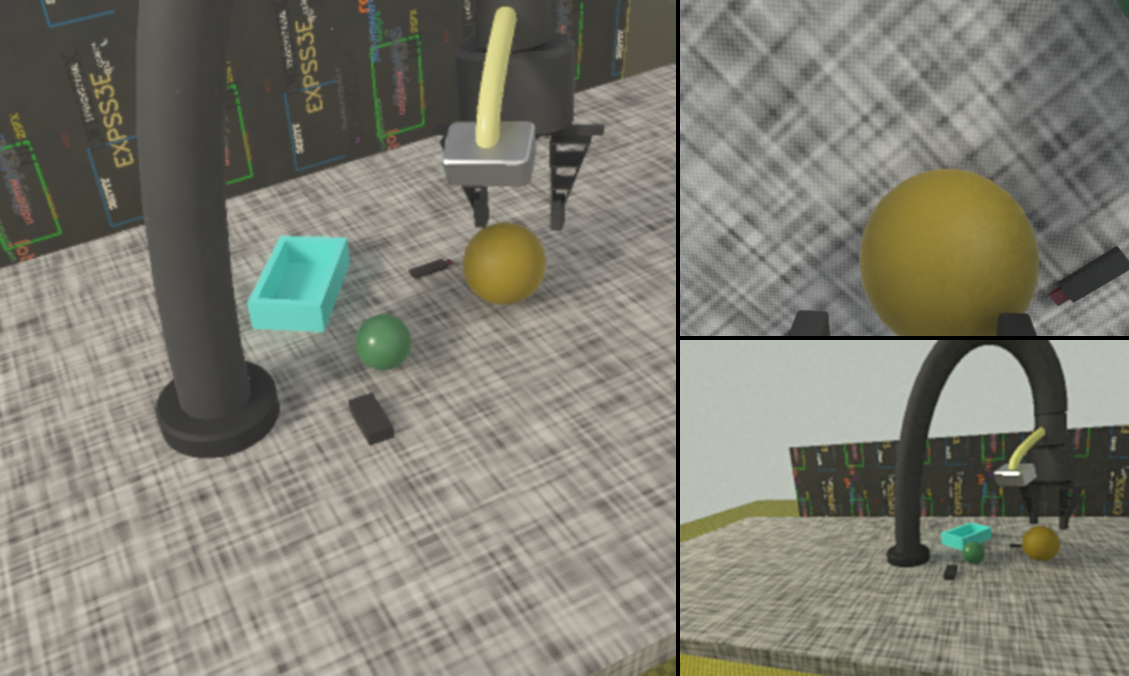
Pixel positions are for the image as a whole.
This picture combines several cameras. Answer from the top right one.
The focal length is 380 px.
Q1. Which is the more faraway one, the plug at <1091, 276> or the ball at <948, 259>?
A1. The plug

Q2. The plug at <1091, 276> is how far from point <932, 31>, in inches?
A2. 5.2 inches

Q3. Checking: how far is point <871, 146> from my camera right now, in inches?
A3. 6.7 inches

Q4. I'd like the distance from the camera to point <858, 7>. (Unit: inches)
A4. 5.9 inches

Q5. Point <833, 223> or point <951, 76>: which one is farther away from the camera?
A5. Point <833, 223>

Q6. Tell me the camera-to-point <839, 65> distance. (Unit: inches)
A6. 6.3 inches

